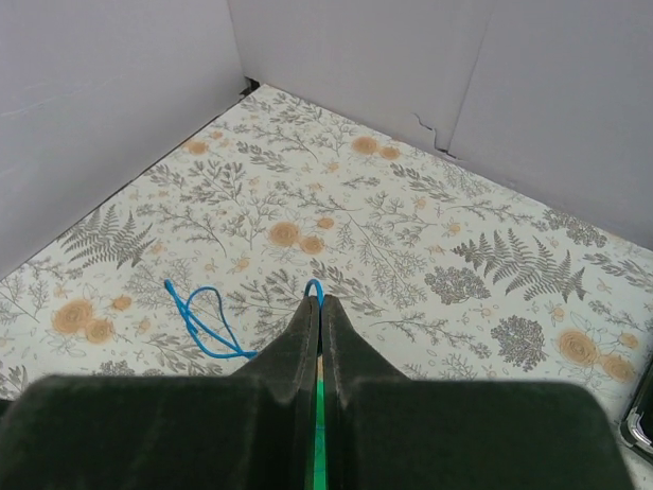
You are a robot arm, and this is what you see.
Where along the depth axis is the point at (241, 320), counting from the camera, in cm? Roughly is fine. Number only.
47

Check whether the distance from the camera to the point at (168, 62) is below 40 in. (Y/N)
Y

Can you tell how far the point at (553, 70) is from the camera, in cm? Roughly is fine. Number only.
46

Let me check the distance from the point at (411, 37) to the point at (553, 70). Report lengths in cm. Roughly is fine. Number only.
18

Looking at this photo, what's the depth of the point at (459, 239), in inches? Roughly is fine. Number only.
21

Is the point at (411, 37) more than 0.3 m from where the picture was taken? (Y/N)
Y

